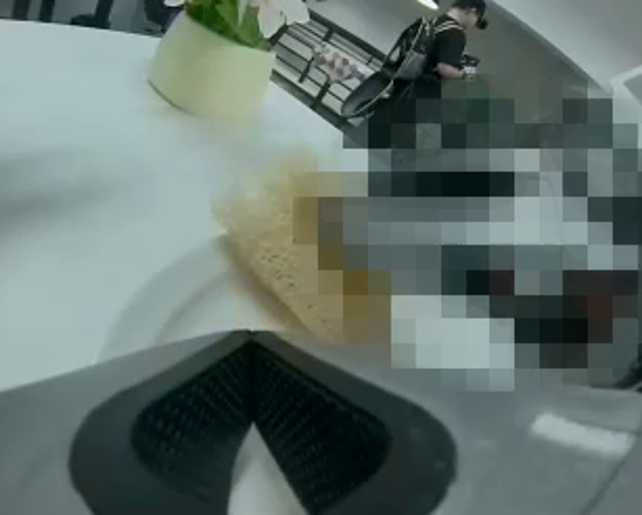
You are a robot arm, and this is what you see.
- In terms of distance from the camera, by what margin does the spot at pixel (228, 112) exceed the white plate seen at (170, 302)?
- Approx. 5.4 in.
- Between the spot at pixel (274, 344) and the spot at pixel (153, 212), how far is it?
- Approx. 3.9 in.
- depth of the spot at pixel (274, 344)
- Approx. 4.2 in.
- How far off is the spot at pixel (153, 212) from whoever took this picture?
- Approx. 6.0 in.
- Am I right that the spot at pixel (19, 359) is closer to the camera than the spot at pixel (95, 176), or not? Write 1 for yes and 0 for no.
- 1
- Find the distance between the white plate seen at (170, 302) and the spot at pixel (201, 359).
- Approx. 2.0 in.
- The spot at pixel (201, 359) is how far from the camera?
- Approx. 3.5 in.
